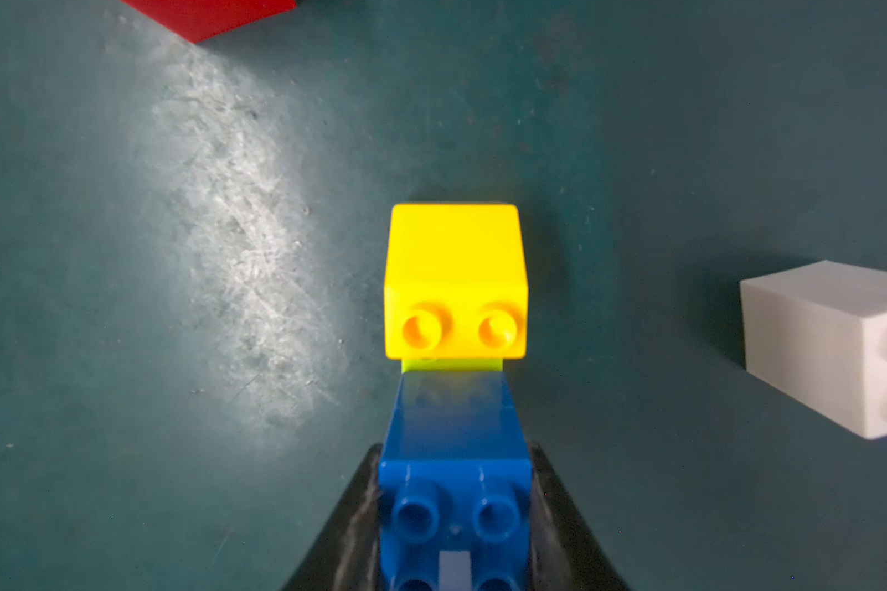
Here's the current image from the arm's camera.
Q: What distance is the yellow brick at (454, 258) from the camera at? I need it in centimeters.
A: The range from the camera to the yellow brick at (454, 258) is 9 centimeters.
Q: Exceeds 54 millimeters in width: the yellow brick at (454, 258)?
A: nope
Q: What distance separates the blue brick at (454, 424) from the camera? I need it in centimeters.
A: The blue brick at (454, 424) has a depth from the camera of 9 centimeters.
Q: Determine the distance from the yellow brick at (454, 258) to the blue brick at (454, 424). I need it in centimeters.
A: Taking depth into account, the yellow brick at (454, 258) and the blue brick at (454, 424) are 4 centimeters apart.
